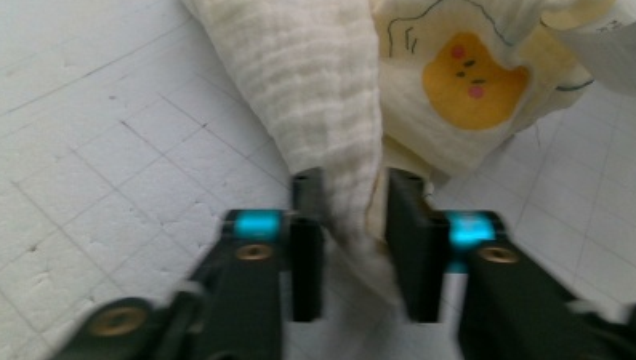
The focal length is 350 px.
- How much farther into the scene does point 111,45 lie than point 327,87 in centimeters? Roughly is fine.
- Point 111,45 is 6 cm farther back.
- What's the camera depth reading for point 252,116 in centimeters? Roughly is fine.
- Around 15 cm.
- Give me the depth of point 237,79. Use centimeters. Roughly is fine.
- Its depth is about 13 cm.
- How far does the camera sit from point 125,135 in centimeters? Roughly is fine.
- It's about 13 cm away.
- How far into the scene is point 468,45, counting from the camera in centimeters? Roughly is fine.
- Around 12 cm.
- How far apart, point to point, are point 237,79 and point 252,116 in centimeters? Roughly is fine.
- roughly 2 cm
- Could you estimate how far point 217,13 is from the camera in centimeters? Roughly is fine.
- 13 cm, roughly.
